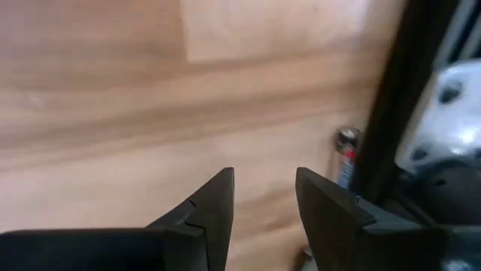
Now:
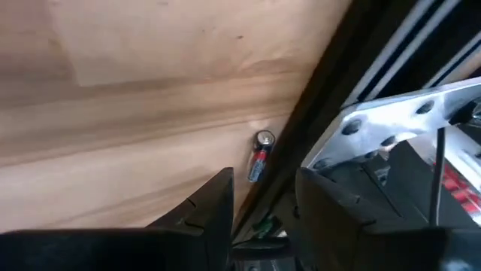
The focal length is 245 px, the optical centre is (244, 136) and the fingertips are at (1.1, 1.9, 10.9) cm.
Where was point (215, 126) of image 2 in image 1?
[299, 114]
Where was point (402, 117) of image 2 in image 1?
out of view
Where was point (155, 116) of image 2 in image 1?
[247, 100]
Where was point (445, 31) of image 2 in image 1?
out of view
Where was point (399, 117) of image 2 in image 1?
out of view
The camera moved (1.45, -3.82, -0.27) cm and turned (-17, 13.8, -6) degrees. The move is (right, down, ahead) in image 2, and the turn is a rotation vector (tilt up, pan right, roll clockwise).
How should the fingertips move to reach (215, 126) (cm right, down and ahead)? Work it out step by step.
In image 1: (299, 114)
Lens distortion: small
Without the rotation = (299, 114) rotated by (17, -13.8, 6) degrees = (247, 41)
Shift in y = 41 - 126 = -85 px
Pixels from centre = 41 - 136 = -95 px
Depth = (focal length * move down - pixels from centre * move ahead) / shift = (245 * (-3.82) - (-95) * (-0.27)) / (-85) = (-935.9 - 25.65) / (-85) = -961.55 / (-85) = 11.3 cm
Right of the camera = (x - centre x) * depth / focal length = (215 - 244) * 11.3 / 245 = -1.3 cm
Down from the camera = (y - centre y) * depth / focal length = (126 - 136) * 11.3 / 245 = -0.5 cm
Offset = (right, down, depth) - fingertips = (-1.3, -0.5, 11.3) - (1.1, 1.9, 10.9) = (-2.4, -2.4, 0.4) cm
Is that point where the fingertips would close? no
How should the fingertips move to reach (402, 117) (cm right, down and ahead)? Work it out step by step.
In image 1: out of view, so can't triangulate
Estimated depth ~ 12.5 cm
Right of the camera = (x - centre x) * depth / focal length = (402 - 244) * 12.5 / 245 = 8.1 cm
Down from the camera = (y - centre y) * depth / focal length = (117 - 136) * 12.5 / 245 = -1.0 cm
Offset = (right, down, depth) - fingertips = (8.1, -1.0, 12.5) - (1.1, 1.9, 10.9) = (7.0, -2.9, 1.6) cm
Is that point where the fingertips would close? no
